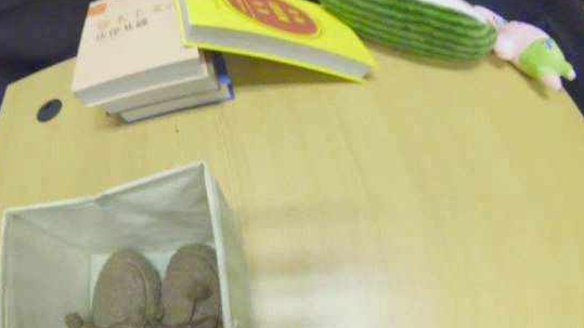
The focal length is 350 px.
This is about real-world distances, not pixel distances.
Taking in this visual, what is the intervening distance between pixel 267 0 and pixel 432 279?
461 mm

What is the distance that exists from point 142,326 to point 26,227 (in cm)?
15.9

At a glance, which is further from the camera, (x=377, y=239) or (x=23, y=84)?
(x=23, y=84)

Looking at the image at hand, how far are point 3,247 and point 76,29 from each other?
0.600 m

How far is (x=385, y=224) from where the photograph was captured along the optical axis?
0.400m

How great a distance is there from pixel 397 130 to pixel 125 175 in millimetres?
380

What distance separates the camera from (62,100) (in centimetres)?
55.5

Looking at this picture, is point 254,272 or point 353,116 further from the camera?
point 353,116

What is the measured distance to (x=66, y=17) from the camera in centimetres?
56.7

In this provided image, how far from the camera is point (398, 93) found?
1.697 ft

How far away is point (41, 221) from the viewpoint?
256 millimetres

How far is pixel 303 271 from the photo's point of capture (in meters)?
0.370

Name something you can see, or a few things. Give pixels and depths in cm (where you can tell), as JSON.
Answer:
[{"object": "watermelon-slice plush toy", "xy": [432, 21]}, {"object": "storage box", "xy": [26, 280], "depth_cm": 22.8}]

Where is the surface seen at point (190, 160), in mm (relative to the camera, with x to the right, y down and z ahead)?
(-132, -6, 457)

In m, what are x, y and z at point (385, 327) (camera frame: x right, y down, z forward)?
(0.112, 0.182, 0.334)

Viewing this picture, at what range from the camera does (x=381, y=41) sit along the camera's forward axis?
1.747ft

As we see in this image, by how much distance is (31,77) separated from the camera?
62.2 cm

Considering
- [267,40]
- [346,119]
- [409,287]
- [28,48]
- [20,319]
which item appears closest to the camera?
[20,319]
